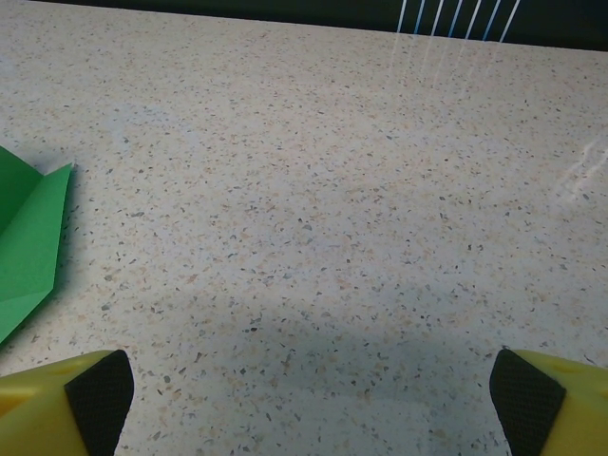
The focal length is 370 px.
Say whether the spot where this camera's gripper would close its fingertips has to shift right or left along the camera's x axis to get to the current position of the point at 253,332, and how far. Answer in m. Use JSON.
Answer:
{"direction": "left", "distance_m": 0.026}

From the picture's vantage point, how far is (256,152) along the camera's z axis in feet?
0.857

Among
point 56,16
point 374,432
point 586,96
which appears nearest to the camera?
point 374,432

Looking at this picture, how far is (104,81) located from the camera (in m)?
0.312

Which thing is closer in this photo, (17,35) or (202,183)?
(202,183)

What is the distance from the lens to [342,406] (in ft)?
0.521

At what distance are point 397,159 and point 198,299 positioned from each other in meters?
0.165

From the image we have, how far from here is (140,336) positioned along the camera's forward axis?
0.175 m

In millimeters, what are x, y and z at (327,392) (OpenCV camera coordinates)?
(10, 70, 162)

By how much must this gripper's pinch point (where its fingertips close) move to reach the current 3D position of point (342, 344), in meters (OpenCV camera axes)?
(0.016, 0.019, 0.083)

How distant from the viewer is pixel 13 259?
0.192 m

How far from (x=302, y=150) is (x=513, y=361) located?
0.205 m

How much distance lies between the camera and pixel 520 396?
0.270ft

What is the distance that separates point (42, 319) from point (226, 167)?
0.134m

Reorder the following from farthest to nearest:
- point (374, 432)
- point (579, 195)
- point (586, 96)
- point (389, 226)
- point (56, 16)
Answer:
point (56, 16)
point (586, 96)
point (579, 195)
point (389, 226)
point (374, 432)

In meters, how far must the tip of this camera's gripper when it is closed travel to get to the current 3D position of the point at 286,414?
0.077

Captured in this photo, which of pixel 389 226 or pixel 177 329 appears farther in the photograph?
pixel 389 226

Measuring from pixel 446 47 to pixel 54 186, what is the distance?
367 mm

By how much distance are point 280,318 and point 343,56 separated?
27.4cm

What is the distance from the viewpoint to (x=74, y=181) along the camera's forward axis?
0.236m

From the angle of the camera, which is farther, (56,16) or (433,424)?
(56,16)

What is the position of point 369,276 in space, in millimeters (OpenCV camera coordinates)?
(34, 24, 201)

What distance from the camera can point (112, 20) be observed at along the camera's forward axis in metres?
0.385

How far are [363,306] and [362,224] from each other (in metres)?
0.054

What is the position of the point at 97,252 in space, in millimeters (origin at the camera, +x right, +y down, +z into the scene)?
(-114, 11, 203)

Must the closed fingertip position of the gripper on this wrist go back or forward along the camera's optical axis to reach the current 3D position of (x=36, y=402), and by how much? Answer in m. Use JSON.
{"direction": "back", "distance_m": 0.027}

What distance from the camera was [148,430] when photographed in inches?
5.90
